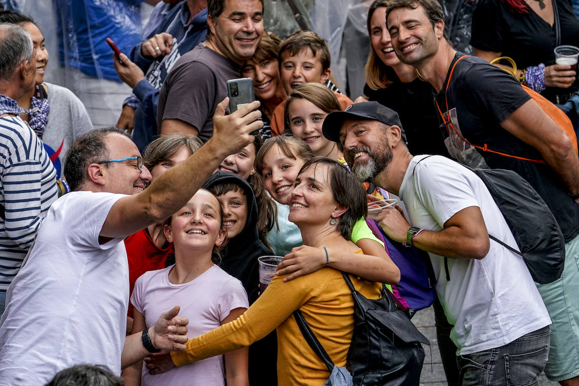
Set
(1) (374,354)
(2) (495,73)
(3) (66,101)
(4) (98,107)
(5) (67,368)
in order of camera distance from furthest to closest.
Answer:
1. (4) (98,107)
2. (3) (66,101)
3. (2) (495,73)
4. (1) (374,354)
5. (5) (67,368)

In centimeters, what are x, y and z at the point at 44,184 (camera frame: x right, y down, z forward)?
(-117, -4, 755)

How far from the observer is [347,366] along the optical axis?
617cm

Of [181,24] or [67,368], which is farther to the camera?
[181,24]

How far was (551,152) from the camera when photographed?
7295 millimetres

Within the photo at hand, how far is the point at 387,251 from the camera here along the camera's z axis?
7.00m

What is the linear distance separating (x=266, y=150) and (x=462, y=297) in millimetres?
1667

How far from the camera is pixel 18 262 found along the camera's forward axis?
7.57 m

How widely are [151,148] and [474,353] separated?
2.13m

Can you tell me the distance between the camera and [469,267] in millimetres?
6775

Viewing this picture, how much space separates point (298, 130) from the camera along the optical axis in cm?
883

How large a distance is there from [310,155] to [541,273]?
1718 millimetres

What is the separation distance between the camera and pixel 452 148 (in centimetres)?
785

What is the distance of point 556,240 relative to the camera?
6802 mm

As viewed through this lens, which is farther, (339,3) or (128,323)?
(339,3)

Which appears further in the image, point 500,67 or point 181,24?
point 181,24

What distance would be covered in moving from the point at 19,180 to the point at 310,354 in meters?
1.82

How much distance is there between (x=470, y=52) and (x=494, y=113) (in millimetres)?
6255

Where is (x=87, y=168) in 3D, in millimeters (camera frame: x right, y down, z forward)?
(-817, -97, 6381)

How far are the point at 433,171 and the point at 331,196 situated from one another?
432 mm

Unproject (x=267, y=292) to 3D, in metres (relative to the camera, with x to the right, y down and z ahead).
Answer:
(-0.09, 0.39, 6.21)

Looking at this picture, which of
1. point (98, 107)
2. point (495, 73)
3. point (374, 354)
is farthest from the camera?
point (98, 107)

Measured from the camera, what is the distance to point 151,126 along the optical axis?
1024 centimetres
